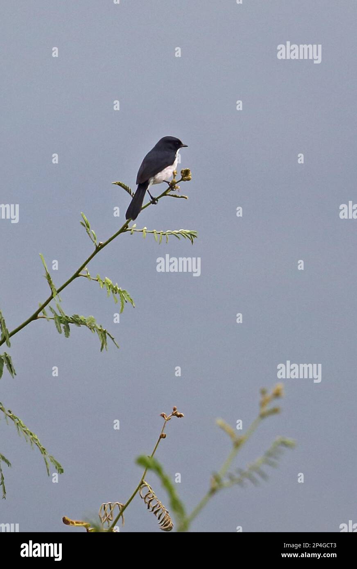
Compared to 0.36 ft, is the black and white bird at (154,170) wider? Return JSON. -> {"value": false}
